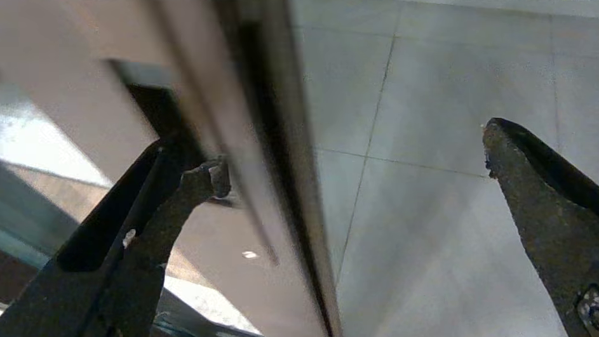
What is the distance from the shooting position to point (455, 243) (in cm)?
124.4

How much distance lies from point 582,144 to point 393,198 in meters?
0.68

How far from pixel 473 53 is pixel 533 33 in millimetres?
280

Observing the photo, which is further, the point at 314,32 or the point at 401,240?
the point at 314,32

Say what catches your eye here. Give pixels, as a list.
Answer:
- slot handle [150,104]

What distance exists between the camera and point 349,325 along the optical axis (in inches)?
45.68

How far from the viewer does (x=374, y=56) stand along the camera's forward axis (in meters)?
1.70

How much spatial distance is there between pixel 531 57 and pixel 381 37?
612mm

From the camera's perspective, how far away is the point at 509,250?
1207 mm

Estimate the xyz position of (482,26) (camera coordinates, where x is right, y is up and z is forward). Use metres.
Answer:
(0.788, 0.611, 1.712)

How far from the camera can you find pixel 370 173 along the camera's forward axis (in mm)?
1414

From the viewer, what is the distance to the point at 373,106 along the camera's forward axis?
1567mm

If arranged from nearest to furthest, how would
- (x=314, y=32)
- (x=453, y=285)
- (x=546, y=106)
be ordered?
(x=453, y=285), (x=546, y=106), (x=314, y=32)

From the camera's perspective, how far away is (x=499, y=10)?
1721 mm

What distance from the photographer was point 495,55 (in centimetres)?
162.6

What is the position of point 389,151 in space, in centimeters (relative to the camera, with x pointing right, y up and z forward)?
(31.9, 6.2, 145.1)

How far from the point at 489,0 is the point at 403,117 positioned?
0.74 meters

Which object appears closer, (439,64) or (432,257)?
(432,257)
